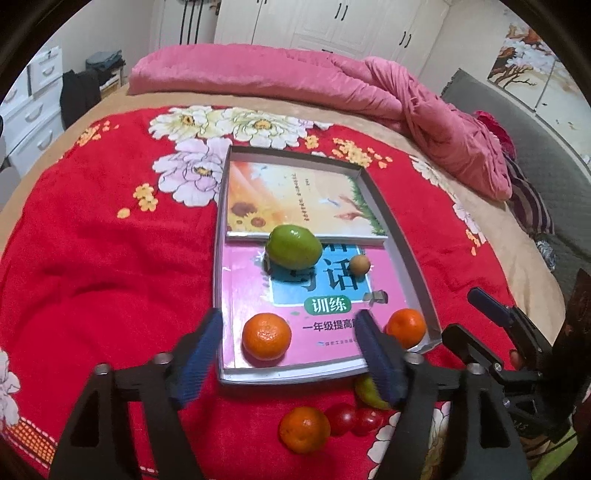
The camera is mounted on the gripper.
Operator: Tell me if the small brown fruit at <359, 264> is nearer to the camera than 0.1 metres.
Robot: no
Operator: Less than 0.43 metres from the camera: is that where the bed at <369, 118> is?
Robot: no
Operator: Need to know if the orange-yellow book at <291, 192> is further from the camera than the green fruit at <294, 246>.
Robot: yes
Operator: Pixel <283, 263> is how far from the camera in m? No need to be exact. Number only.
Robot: 0.21
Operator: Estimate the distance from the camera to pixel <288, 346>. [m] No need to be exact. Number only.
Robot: 0.17
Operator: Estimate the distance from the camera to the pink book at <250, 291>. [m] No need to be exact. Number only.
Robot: 0.21
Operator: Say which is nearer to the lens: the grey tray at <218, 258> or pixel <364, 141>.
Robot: grey tray at <218, 258>
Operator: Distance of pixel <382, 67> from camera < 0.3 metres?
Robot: no
